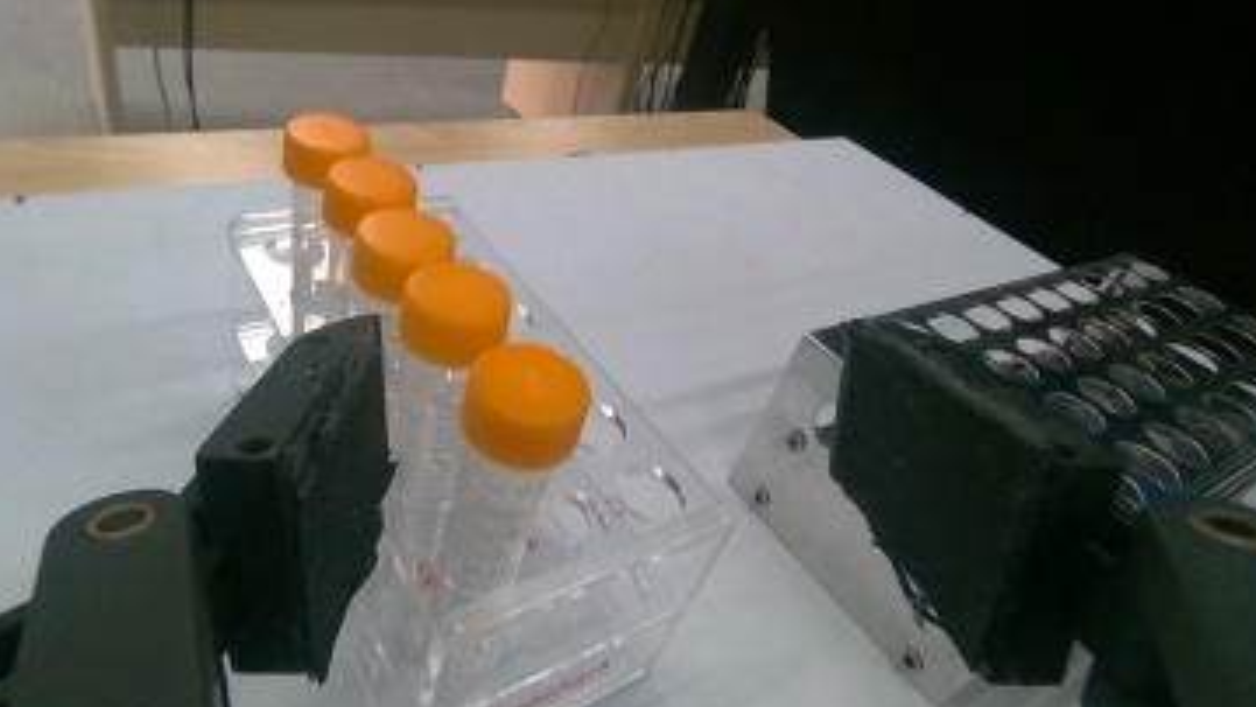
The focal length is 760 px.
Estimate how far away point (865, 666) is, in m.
0.241
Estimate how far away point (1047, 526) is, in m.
0.069
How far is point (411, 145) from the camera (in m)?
0.512
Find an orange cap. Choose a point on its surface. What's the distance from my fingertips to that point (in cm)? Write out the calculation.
Where the fingertips would meet: at (602, 373), depth ~ 11.2 cm
Orange cap: at (526, 400), depth ~ 12.3 cm
Forward = object depth - fingertip depth = 12.3 - 11.2 = 1.1 cm
Right of the fingertips ~ -1.1 cm
Down from the fingertips ~ 0.5 cm
Distance = sqrt(forward**2 + right**2 + down**2) = sqrt(1.1**2 + (-1.1)**2 + 0.5**2) = 1.6 cm
